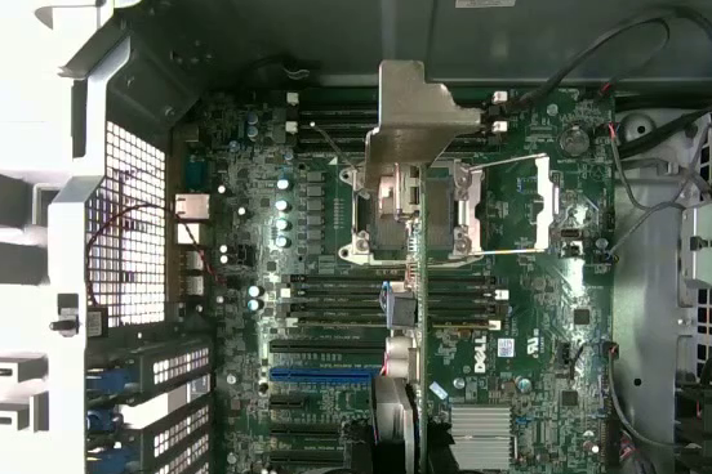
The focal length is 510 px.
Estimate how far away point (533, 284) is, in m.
0.36
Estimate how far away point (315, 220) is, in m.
0.36
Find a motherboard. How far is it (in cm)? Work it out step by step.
Position in the image: (303, 250)
Edges: (184, 292), (611, 288)
Size in pixels = √((611 - 184)² + (292 - 288)²) = 427 px
True size ≈ 30.0 cm
Depth = focal length × true size / size in pixels = 510 × 30.0 / 427 = 35.8 cm
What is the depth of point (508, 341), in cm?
36.0
